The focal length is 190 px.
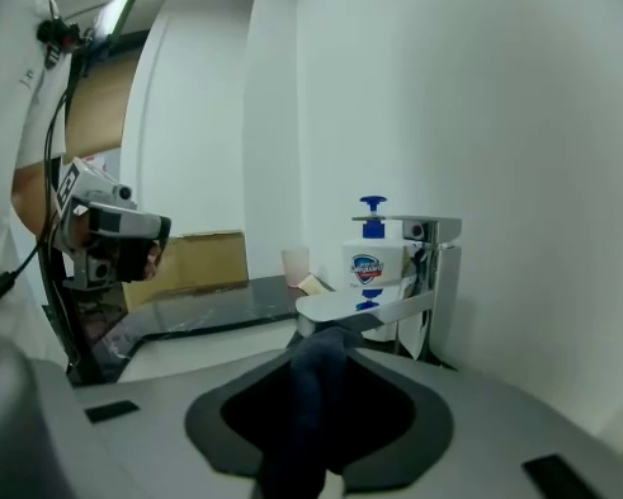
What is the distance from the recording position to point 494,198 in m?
0.146

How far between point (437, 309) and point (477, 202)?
12.6 cm

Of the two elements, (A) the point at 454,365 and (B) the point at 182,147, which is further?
(B) the point at 182,147

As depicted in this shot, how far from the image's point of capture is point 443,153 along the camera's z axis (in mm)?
193

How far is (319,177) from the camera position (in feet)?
1.750

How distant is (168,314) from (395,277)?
457 mm

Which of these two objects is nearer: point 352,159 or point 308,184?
point 352,159

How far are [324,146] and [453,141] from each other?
0.368m

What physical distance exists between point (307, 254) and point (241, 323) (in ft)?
0.820

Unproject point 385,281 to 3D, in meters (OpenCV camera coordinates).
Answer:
(0.090, 0.039, 0.222)

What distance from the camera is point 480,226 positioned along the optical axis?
164 mm

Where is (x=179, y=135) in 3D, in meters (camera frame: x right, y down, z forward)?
(-0.672, -0.583, 0.791)

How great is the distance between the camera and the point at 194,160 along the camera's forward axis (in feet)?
2.736

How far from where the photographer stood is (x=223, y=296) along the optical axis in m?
0.458

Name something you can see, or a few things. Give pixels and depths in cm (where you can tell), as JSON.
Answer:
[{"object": "faucet", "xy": [444, 286], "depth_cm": 14.5}, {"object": "dark cloth", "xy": [302, 425]}]

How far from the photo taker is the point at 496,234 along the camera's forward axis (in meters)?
0.148

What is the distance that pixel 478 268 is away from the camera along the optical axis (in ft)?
0.554

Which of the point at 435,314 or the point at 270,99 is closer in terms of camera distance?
the point at 435,314
